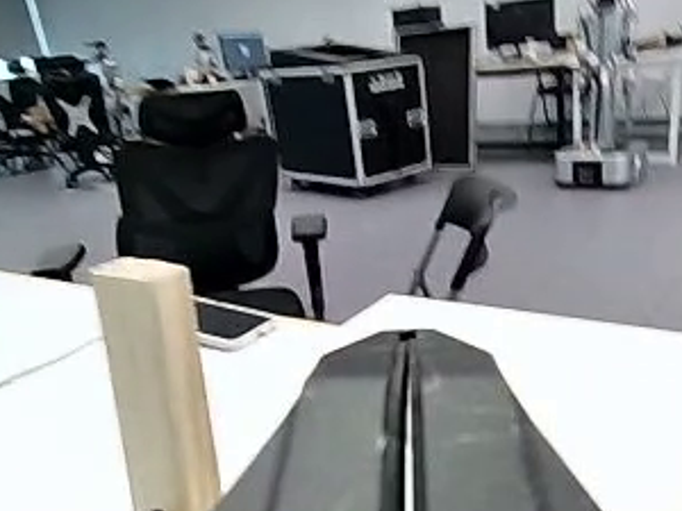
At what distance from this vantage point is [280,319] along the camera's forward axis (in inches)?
28.01

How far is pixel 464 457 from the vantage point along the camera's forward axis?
6.4 cm

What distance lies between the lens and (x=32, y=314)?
78.7cm

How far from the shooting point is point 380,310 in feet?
2.343

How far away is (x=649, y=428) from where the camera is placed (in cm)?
46.6

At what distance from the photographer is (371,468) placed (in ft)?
0.213
